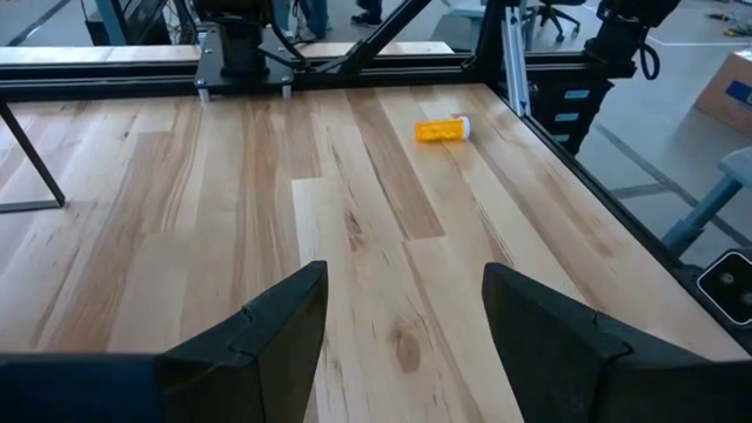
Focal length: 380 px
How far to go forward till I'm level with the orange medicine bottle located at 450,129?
Approx. 368 millimeters.

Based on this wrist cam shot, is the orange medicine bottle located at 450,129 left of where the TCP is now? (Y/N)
N.

